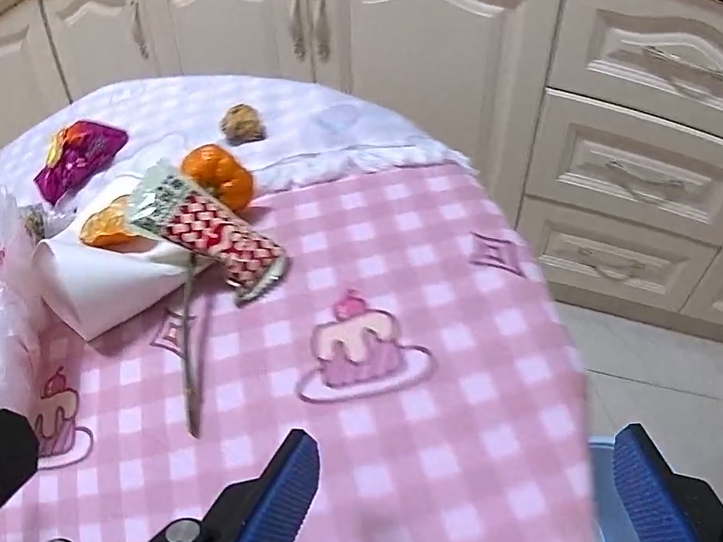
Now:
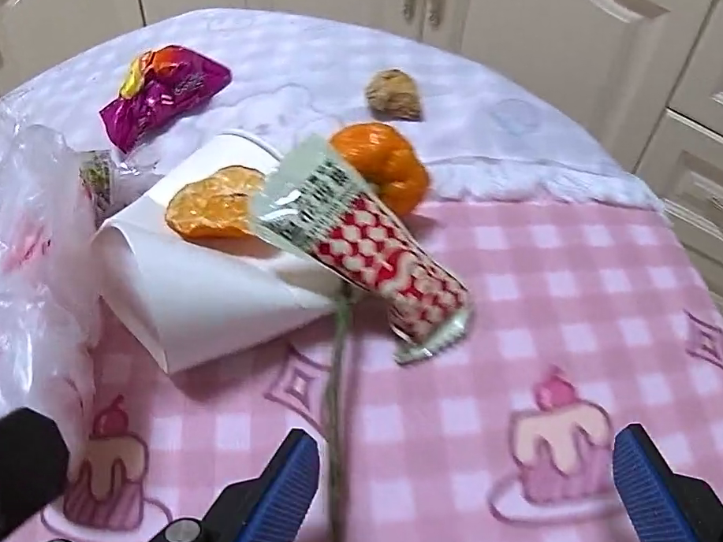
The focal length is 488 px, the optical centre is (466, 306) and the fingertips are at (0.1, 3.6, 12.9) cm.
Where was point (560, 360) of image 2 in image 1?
[355, 284]
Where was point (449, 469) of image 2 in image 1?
[269, 370]
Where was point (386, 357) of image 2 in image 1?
[229, 303]
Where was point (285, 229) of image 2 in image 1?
[144, 223]
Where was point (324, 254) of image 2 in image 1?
[170, 235]
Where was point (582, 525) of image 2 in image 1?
[370, 400]
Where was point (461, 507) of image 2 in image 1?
[277, 395]
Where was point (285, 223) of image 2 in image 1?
[143, 219]
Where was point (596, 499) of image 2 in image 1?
[383, 380]
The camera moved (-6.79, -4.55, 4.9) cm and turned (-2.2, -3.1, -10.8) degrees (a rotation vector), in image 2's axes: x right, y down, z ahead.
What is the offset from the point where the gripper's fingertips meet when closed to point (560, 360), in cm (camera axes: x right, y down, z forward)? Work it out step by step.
Same point in image 1: (355, 284)
Lens distortion: small
Corrected for the turn = (355, 284) rotated by (2.2, 3.1, 10.8) degrees = (390, 248)
Parallax in x = 390 - 560 = -170 px
Pixels from centre = 390 - 466 = -76 px
Depth = (focal length * move right - pixels from centre * move ahead) / parallax = (488 * (-6.79) - (-76) * 4.9) / (-170) = (-3313.52 - (-372.4)) / (-170) = -2941.12 / (-170) = 17.3 cm
Right of the camera = (x - centre x) * depth / focal length = (560 - 466) * 17.3 / 488 = 3.3 cm
Down from the camera = (y - centre y) * depth / focal length = (360 - 306) * 17.3 / 488 = 1.9 cm
Offset = (right, down, depth) - fingertips = (3.3, 1.9, 17.3) - (0.1, 3.6, 12.9) = (3.2, -1.7, 4.4) cm
Is that point where the fingertips would close? no
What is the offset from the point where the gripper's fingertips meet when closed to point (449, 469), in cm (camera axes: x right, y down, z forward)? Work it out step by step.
Same point in image 1: (269, 370)
Lens distortion: too large to triangulate
Depth ≈ 14.3 cm
Right of the camera ≈ -0.5 cm
Down from the camera ≈ 5.0 cm
Offset = (right, down, depth) - fingertips = (-0.5, 5.0, 14.3) - (0.1, 3.6, 12.9) = (-0.6, 1.4, 1.4) cm
Is that point where the fingertips would close? maybe
